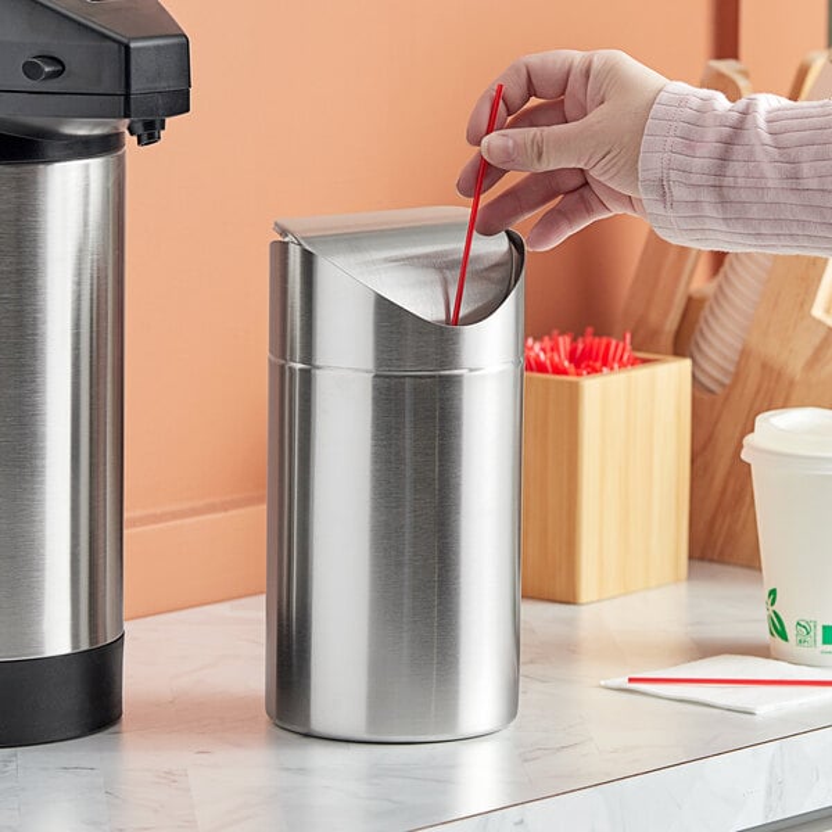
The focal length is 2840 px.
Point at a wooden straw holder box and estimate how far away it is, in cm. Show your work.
Location: (606, 480)
Edge pixels: (581, 602), (642, 355)
Size in the image = √((642 − 581)² + (602 − 355)²) = 254 px
Physical size ≈ 14.1 cm
Depth = focal length × physical size ÷ size in the image = 2840 × 14.1 ÷ 254 = 157.7 cm
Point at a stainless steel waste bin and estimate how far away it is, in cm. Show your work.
Location: (395, 480)
Edge pixels: (395, 214), (395, 738)
Size in the image = 738 − 214 = 524 px
Physical size ≈ 23.3 cm
Depth = focal length × physical size ÷ size in the image = 2840 × 23.3 ÷ 524 = 126.3 cm
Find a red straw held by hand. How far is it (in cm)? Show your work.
Location: (473, 211)
Edge pixels: (451, 325), (501, 83)
Size in the image = √((501 − 451)² + (325 − 83)²) = 247 px
Physical size ≈ 11.0 cm
Depth = focal length × physical size ÷ size in the image = 2840 × 11.0 ÷ 247 = 126.5 cm
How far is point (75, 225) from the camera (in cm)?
124.7
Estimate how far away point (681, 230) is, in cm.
130.7
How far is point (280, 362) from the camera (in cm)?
127.0
